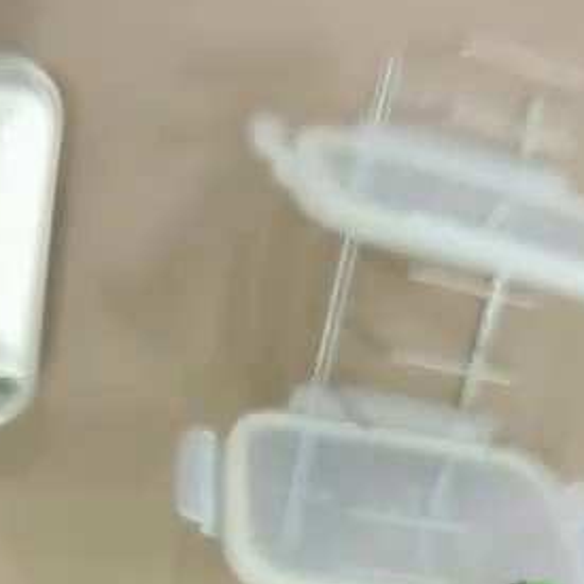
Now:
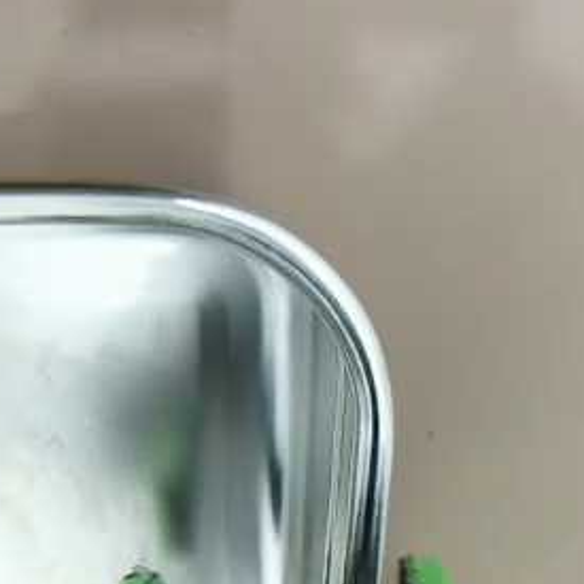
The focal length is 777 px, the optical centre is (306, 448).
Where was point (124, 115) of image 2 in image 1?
[5, 48]
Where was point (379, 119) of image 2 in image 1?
[88, 53]
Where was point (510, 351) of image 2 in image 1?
[131, 137]
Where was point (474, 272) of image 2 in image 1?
[118, 107]
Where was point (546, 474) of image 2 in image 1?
[147, 191]
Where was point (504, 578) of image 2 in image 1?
[131, 240]
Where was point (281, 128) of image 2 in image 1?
[56, 55]
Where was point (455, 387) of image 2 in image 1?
[109, 151]
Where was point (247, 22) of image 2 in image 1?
[49, 20]
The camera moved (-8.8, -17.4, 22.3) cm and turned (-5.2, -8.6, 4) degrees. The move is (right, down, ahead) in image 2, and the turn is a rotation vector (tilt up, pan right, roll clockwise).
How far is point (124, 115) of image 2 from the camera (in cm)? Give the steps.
Match in image 1: (5, 48)
Lens distortion: too large to triangulate
Depth by eye ~ 12.9 cm
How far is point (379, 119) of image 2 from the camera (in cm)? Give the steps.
Match in image 1: (88, 53)
Lens distortion: too large to triangulate
Depth by eye ~ 13.0 cm
